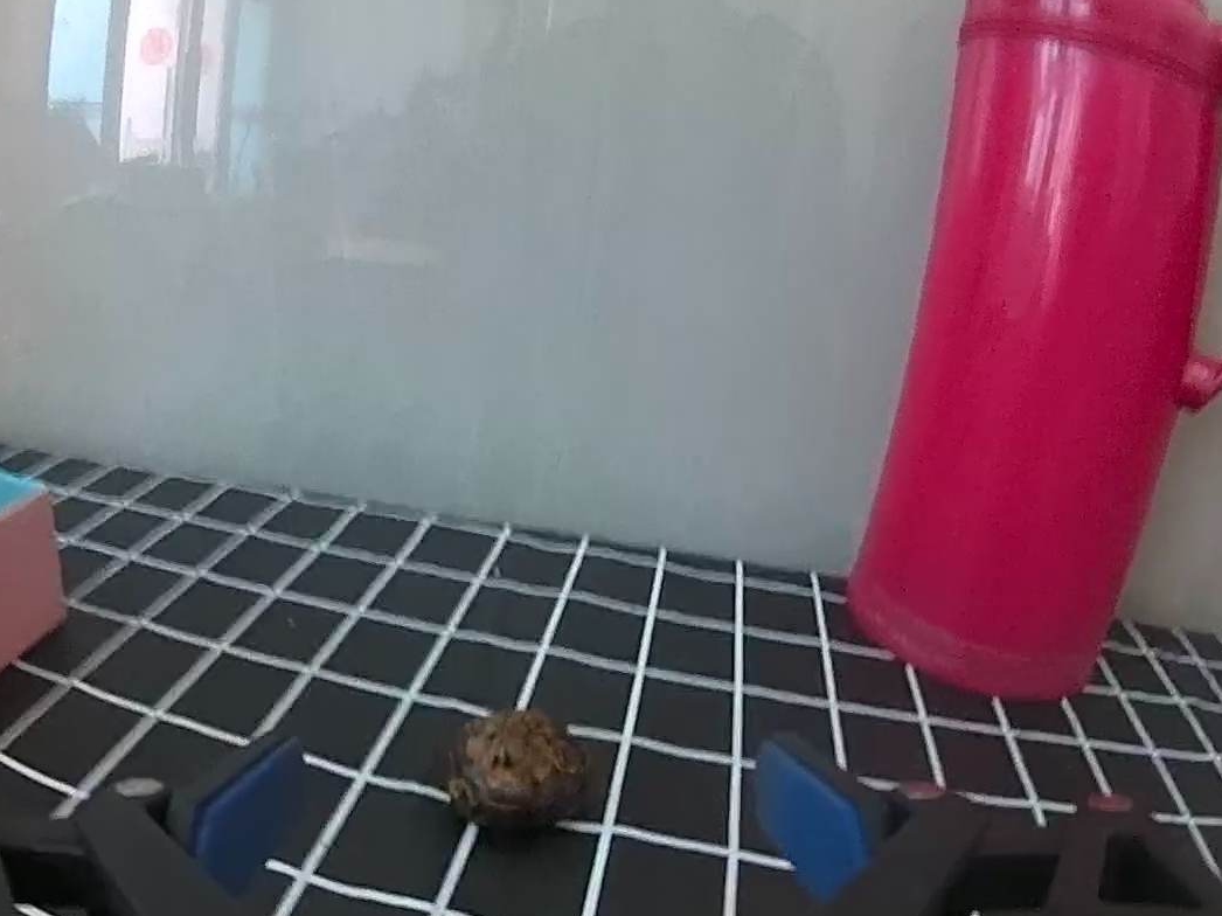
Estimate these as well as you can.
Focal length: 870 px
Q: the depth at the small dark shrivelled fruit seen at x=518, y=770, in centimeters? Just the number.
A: 24.9
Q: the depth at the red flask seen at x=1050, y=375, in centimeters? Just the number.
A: 30.3
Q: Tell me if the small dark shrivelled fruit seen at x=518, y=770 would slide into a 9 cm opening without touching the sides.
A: yep
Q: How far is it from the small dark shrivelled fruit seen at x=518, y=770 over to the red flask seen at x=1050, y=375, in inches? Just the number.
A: 10.1
